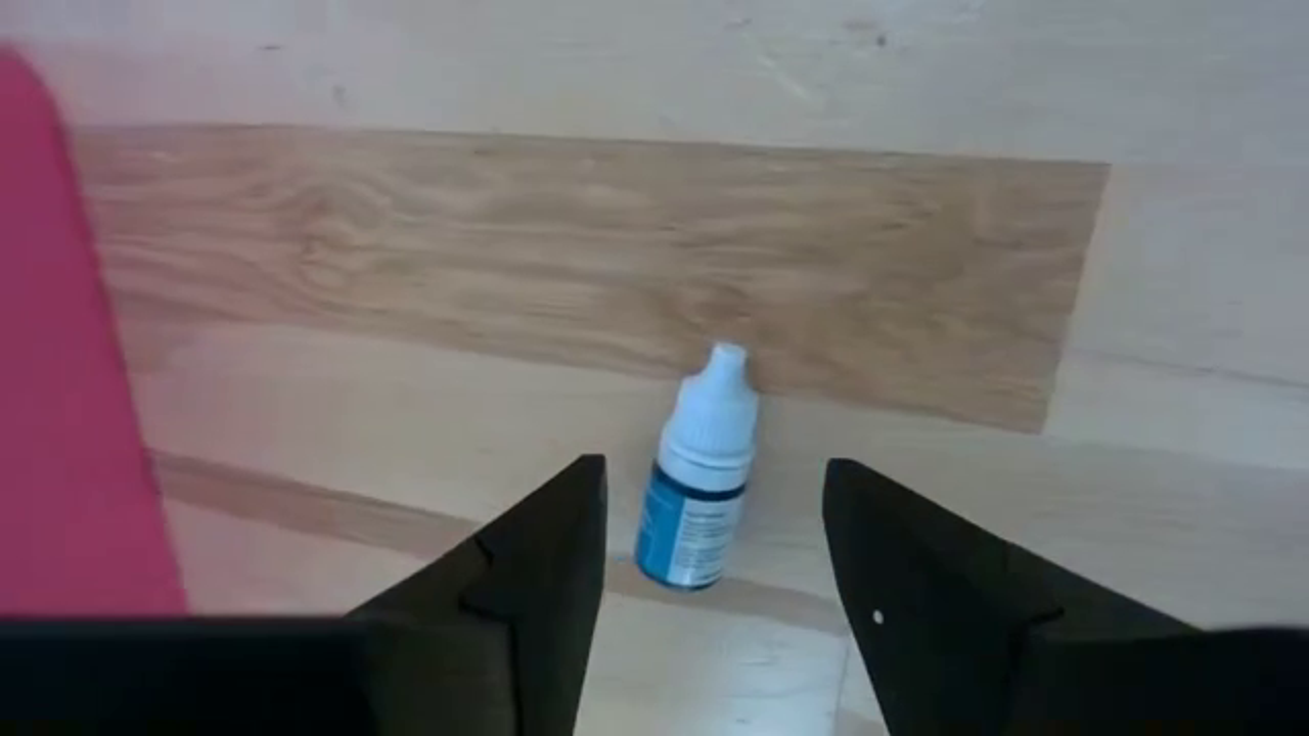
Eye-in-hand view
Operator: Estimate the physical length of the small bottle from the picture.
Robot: 1.9 inches
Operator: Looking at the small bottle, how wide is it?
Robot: 0.7 inches
